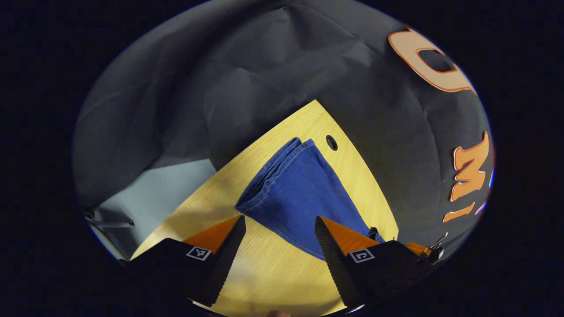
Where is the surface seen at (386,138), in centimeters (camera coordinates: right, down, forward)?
(41.8, -10.2, 44.3)

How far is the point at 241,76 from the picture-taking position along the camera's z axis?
17.05 inches

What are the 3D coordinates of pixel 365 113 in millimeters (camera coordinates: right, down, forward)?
(321, -210, 446)

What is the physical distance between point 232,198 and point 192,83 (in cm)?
49.8

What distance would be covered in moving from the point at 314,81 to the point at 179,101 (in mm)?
542

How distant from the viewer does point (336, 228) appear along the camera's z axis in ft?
0.364

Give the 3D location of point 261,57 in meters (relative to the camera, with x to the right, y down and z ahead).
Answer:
(-0.074, -0.424, 0.370)

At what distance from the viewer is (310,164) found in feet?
1.024

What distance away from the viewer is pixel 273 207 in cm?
21.3

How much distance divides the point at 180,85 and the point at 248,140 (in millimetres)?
487

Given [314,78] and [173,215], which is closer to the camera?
[173,215]

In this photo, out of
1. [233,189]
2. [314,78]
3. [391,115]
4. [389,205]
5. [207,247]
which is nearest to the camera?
[207,247]

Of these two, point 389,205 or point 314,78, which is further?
point 389,205

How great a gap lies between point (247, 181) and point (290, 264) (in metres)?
0.185

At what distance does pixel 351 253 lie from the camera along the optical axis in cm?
6.5

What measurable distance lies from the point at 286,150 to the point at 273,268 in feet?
0.824

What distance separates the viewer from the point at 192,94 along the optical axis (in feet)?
1.385

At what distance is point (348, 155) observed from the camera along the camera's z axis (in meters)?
0.497

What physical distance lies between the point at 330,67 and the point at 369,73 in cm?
14.7

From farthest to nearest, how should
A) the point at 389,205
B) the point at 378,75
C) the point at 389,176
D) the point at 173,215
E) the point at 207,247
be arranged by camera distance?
the point at 389,205 → the point at 389,176 → the point at 378,75 → the point at 173,215 → the point at 207,247

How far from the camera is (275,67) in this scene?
0.414m

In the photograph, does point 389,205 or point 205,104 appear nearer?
point 205,104

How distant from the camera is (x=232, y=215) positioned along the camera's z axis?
176mm
